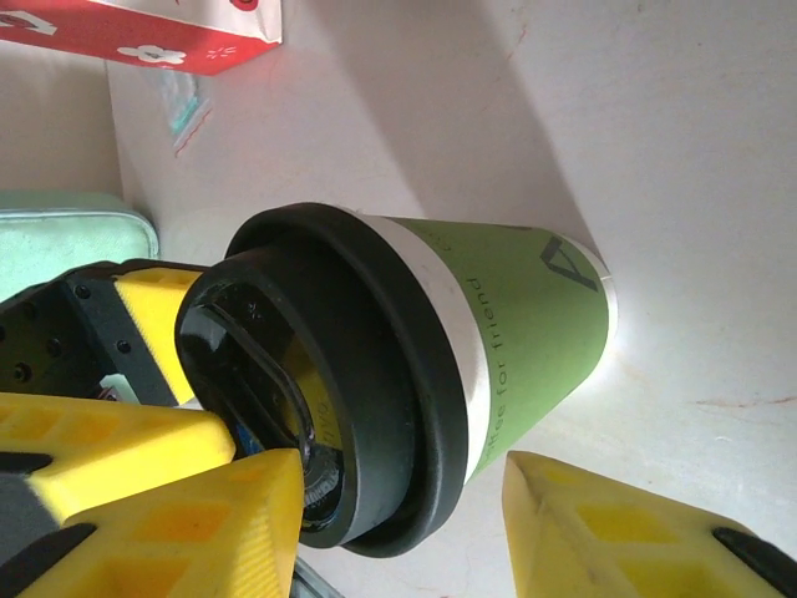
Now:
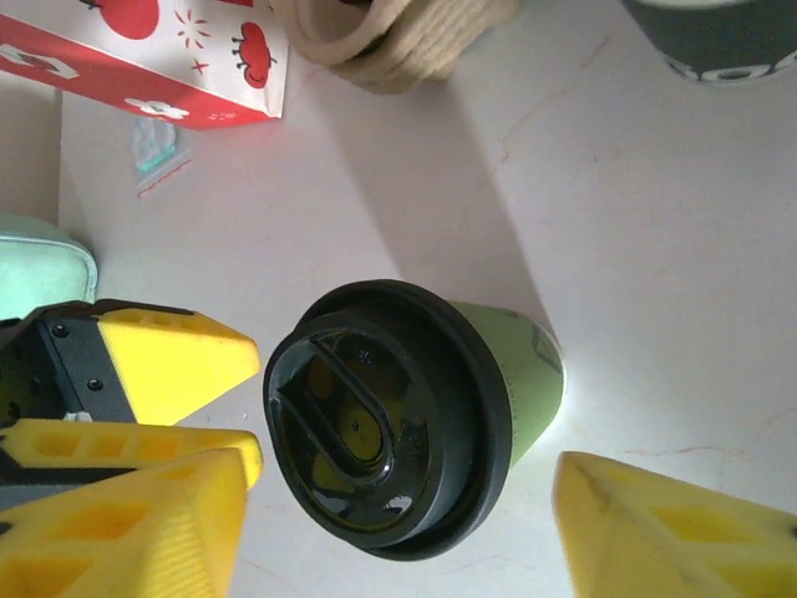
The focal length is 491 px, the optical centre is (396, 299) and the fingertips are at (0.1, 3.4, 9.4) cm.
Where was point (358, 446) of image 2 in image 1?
[288, 422]
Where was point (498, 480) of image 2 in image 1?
[454, 471]
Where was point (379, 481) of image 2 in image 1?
[306, 468]
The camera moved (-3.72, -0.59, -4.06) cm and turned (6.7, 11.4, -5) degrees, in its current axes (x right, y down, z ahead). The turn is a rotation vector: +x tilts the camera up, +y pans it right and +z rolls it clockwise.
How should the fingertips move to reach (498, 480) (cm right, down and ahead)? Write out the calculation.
Match in image 1: (454, 471)
Lens distortion: small
With the camera's turn undone = (454, 471) rotated by (-6.7, -11.4, 5) degrees = (338, 539)
Parallax in x = 338 - 498 = -160 px
Pixels from centre = 338 - 396 = -58 px
Depth = (focal length × move right - pixels from centre × move ahead) / parallax = (491 × (-3.72) - (-58) × (-4.06)) / (-160) = (-1826.52 - 235.48) / (-160) = -2062 / (-160) = 12.9 cm
Right of the camera = (x - centre x) × depth / focal length = (498 - 396) × 12.9 / 491 = 2.7 cm
Down from the camera = (y - centre y) × depth / focal length = (480 - 299) × 12.9 / 491 = 4.8 cm
Offset = (right, down, depth) - fingertips = (2.7, 4.8, 12.9) - (0.1, 3.4, 9.4) = (2.6, 1.4, 3.5) cm
If I closed now, would that point be between the fingertips? no
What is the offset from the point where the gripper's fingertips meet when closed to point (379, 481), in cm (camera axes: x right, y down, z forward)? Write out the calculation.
Match in image 1: (306, 468)
Lens distortion: small
With the camera's turn undone = (306, 468) rotated by (-6.7, -11.4, 5) degrees = (173, 535)
Parallax in x = 173 - 379 = -206 px
Pixels from centre = 173 - 396 = -223 px
Depth = (focal length × move right - pixels from centre × move ahead) / parallax = (491 × (-3.72) - (-223) × (-4.06)) / (-206) = (-1826.52 - 905.38) / (-206) = -2731.9 / (-206) = 13.3 cm
Right of the camera = (x - centre x) × depth / focal length = (379 - 396) × 13.3 / 491 = -0.5 cm
Down from the camera = (y - centre y) × depth / focal length = (481 - 299) × 13.3 / 491 = 4.9 cm
Offset = (right, down, depth) - fingertips = (-0.5, 4.9, 13.3) - (0.1, 3.4, 9.4) = (-0.6, 1.5, 3.9) cm
If I closed now, would that point be between the fingertips? no
